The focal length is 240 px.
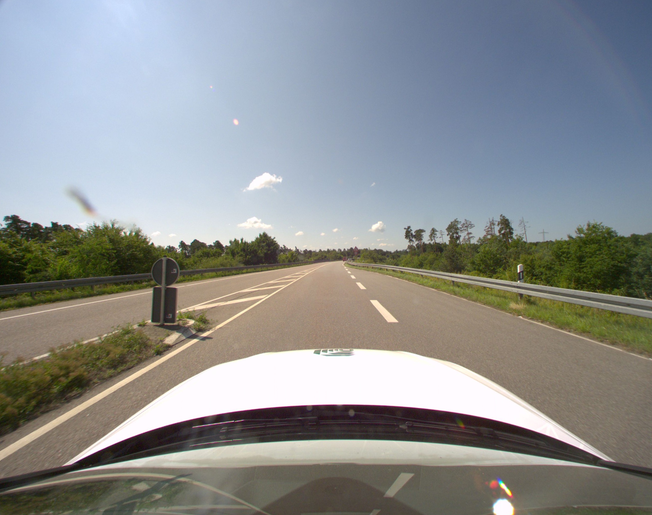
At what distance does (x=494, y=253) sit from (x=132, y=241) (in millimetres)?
43595

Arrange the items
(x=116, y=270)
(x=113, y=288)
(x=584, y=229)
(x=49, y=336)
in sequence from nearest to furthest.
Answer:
(x=49, y=336) < (x=113, y=288) < (x=116, y=270) < (x=584, y=229)

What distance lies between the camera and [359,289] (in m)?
11.4

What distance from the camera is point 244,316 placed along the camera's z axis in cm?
645

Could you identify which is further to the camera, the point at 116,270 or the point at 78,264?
the point at 116,270

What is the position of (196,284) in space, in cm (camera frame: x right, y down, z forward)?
(-764, 157, 1458)

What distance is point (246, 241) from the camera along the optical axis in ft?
133

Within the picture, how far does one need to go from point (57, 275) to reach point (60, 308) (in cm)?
620

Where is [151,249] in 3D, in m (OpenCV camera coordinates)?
(-14.76, -0.69, 20.99)

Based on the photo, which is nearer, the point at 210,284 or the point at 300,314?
the point at 300,314

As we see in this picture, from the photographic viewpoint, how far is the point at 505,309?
6737 millimetres

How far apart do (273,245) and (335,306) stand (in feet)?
127

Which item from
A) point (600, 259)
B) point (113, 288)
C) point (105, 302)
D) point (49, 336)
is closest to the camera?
point (49, 336)

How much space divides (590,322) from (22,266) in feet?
73.1

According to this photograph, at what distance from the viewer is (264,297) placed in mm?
9540

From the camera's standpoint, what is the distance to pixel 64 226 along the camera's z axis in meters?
79.4

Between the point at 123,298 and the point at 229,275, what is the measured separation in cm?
1172

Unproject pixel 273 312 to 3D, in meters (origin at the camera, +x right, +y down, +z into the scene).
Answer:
(-1.47, 1.52, 6.85)

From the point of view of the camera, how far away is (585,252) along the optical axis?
24083mm

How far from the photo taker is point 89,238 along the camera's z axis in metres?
14.9

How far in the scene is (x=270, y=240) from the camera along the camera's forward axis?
45640 millimetres

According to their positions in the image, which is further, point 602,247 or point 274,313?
point 602,247

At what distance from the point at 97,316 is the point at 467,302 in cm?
1086
